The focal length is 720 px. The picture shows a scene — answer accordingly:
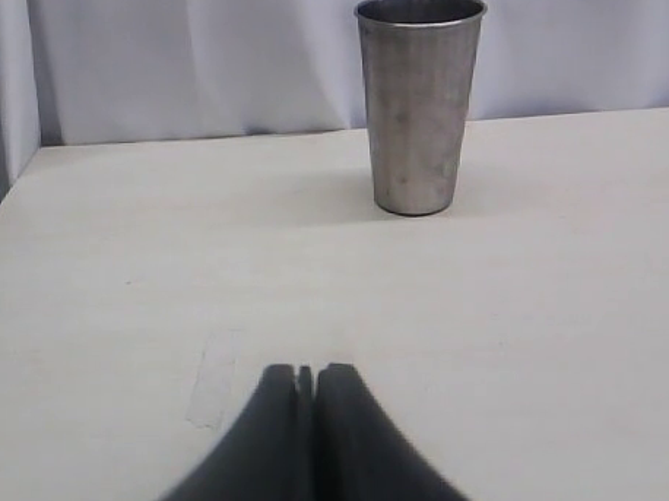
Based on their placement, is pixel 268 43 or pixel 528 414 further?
pixel 268 43

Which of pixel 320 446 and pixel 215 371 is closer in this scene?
pixel 320 446

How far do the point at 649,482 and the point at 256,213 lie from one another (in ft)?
1.108

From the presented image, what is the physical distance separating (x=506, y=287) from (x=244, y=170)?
266 mm

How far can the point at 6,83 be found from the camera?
591 mm

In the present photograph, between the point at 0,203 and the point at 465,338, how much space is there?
41.3cm

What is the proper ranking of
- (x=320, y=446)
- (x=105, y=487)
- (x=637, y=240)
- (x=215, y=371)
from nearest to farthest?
(x=320, y=446) → (x=105, y=487) → (x=215, y=371) → (x=637, y=240)

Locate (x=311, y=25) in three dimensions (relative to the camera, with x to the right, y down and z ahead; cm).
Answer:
(-2.0, -20.0, 64.4)

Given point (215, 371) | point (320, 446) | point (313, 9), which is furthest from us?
point (313, 9)

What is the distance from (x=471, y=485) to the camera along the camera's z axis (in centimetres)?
34.1

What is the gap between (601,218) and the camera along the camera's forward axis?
1.753 feet

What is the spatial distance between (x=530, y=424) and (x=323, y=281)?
0.564 ft

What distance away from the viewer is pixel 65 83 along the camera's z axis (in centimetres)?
64.6

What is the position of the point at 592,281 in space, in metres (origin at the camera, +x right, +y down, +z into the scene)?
(0.167, 0.020, 0.471)

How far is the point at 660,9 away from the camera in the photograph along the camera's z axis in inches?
26.18

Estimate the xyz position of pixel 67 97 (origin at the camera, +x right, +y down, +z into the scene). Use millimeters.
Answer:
(-241, -139, 652)

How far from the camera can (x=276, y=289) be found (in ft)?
1.581

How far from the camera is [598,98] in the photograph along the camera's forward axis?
708 mm

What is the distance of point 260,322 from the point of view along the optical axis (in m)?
0.455

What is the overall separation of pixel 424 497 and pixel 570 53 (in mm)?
672

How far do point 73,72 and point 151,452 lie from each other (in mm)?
401

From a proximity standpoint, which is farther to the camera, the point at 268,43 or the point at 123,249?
the point at 268,43

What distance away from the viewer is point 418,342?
16.87 inches
